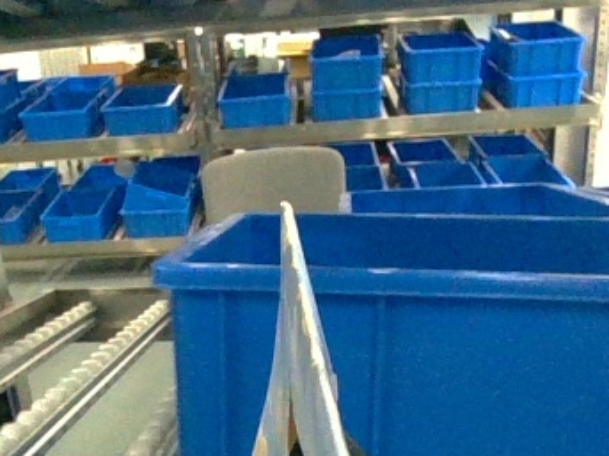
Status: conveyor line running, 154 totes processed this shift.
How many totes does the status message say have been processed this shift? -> 154 totes
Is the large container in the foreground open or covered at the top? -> Open at the top
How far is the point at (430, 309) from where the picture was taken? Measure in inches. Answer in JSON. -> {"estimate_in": 17.7}
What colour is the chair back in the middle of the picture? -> The chair back is beige-grey.
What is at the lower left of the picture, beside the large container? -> It is a roller track with rows of small pale rollers on metal rails.
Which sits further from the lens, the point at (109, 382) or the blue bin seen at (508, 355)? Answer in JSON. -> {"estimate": "point at (109, 382)"}
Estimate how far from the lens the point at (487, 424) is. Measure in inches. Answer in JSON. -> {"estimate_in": 18.4}
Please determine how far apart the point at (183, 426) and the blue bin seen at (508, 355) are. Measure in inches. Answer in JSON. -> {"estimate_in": 8.9}
